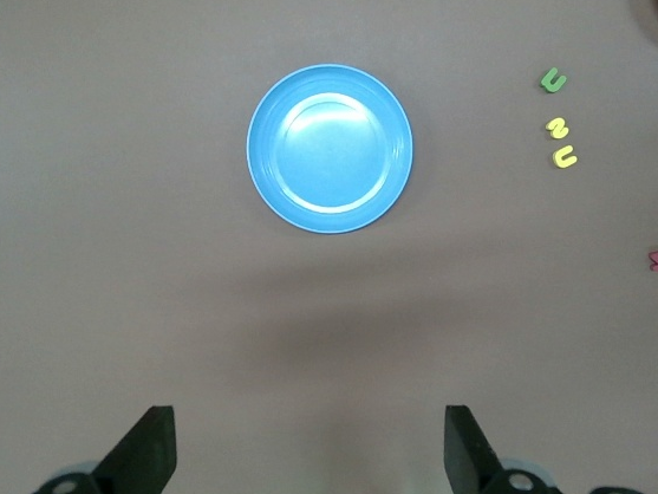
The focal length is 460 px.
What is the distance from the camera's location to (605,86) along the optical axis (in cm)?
53.9

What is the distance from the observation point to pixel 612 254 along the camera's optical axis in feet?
1.902

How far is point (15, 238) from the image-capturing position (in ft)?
1.968

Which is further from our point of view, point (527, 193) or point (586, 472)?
point (586, 472)

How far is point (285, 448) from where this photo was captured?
0.650 metres

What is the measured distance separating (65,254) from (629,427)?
0.802 metres

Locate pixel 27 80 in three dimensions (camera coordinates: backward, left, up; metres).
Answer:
(-0.559, 0.366, 0.202)

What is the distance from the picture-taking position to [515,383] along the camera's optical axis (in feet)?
2.034

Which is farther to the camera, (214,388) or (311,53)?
(214,388)

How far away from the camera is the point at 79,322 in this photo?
24.45 inches

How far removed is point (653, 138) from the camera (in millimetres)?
550

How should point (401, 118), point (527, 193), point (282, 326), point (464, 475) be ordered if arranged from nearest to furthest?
point (464, 475)
point (401, 118)
point (527, 193)
point (282, 326)

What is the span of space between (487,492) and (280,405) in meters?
0.568

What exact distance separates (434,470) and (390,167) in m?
0.435

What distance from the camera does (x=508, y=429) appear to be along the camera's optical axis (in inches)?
24.96

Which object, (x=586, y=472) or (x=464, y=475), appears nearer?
(x=464, y=475)

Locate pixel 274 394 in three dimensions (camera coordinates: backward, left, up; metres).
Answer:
(-0.634, 0.075, -0.203)

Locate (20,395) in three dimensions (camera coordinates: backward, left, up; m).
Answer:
(-0.646, 0.430, -0.207)

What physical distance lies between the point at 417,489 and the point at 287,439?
0.203m

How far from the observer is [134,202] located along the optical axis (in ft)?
1.922

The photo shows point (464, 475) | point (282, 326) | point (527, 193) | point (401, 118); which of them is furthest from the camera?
point (282, 326)

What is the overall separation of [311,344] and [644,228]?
0.457 metres

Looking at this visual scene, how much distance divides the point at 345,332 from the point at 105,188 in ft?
1.179
